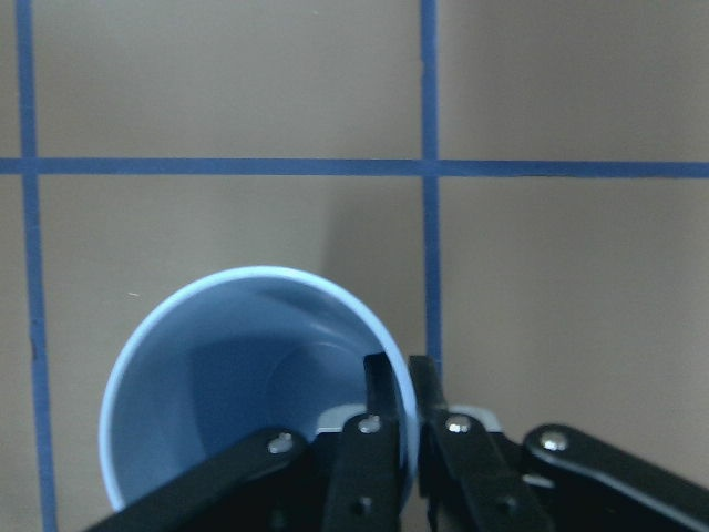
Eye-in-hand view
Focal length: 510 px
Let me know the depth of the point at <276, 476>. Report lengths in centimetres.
9.7 cm
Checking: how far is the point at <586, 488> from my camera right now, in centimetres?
9.6 cm
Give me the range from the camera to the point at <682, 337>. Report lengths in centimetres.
28.6 cm
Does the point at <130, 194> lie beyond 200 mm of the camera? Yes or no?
yes
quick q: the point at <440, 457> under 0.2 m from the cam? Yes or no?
yes
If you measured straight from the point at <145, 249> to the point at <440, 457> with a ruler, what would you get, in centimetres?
23.6 cm
